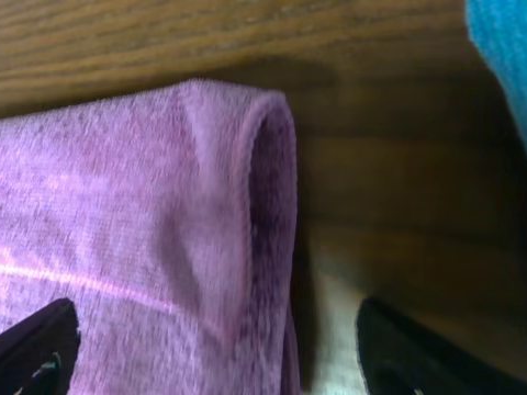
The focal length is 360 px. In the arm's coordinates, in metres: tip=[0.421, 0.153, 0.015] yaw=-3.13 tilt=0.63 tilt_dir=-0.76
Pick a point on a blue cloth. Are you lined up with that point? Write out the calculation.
Blue cloth: at (516, 26)
Going straight down, the gripper lands at: (218, 321)
Offset right in the picture ≈ 0.062 m
Offset up in the picture ≈ 0.063 m
Picture right, in the arm's axes = (cos(yaw), sin(yaw)) = (cos(-3.13), sin(-3.13)) = (-1.000, -0.012)
Picture up, in the arm's axes = (-sin(yaw), cos(yaw)) = (0.012, -1.000)
Move = offset right * picture right + offset up * picture up = 0.062 * (-1.000, -0.012) + 0.063 * (0.012, -1.000) = (-0.061, -0.064) m
Goal = tip + move = (0.421, 0.153) + (-0.061, -0.064) = (0.360, 0.089) m
Distance to move = sqrt((-0.061)^2 + (-0.064)^2) = 0.088 m
Lined up (within 0.02 m)? 0.088 >= 0.02, so no
